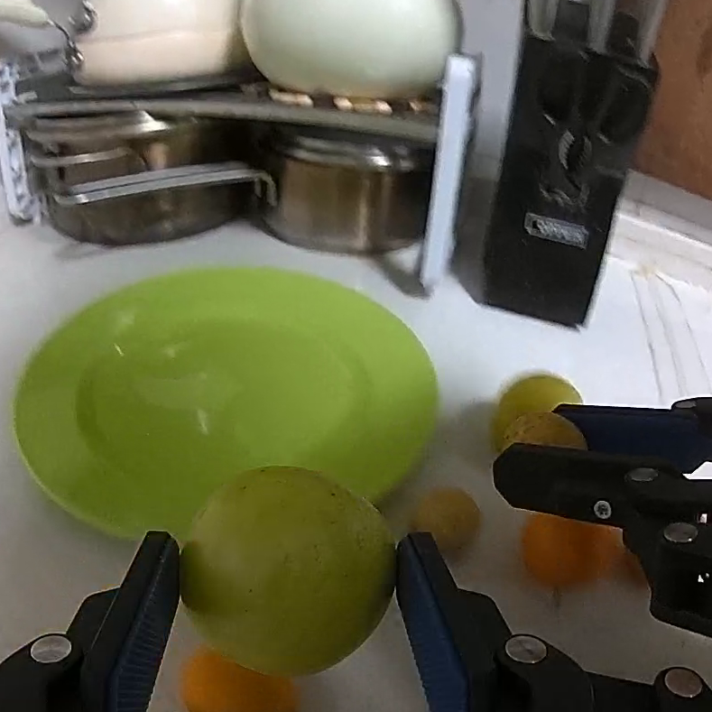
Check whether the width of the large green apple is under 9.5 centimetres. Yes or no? yes
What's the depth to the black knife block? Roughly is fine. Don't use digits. twenty-six centimetres
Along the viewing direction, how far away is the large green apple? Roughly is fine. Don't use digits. ten centimetres
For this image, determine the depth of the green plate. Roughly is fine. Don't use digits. thirty centimetres
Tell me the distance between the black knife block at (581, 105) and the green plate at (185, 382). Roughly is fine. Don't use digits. twenty-nine centimetres
